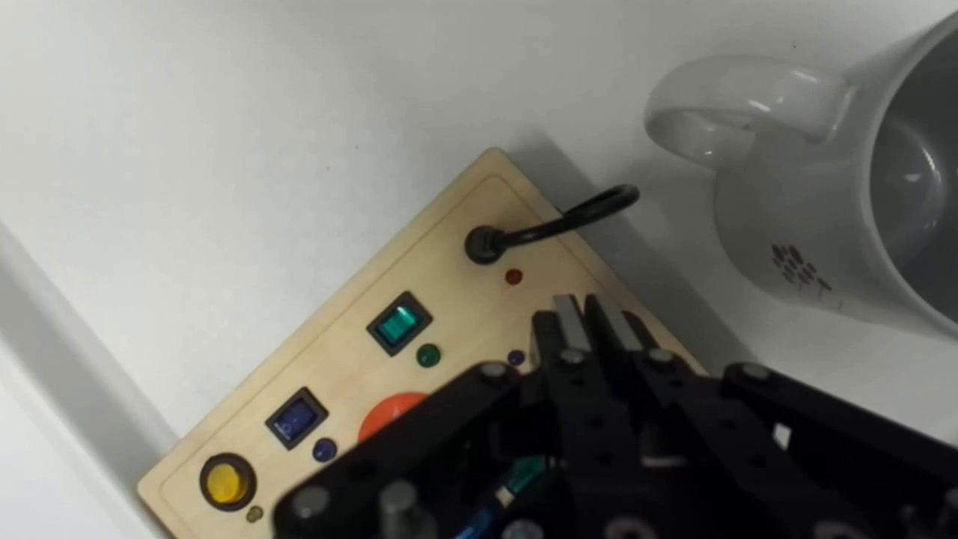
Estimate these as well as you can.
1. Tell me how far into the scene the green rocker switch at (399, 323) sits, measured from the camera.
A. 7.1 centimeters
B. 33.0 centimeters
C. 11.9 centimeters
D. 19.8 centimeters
D. 19.8 centimeters
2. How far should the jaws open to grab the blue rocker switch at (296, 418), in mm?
14 millimeters
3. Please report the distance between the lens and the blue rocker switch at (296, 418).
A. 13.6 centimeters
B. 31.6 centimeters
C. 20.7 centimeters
C. 20.7 centimeters
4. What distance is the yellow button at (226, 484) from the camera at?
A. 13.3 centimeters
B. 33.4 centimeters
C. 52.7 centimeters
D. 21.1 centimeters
D. 21.1 centimeters
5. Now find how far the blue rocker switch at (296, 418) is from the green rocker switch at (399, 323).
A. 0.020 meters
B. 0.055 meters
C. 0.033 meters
B. 0.055 meters
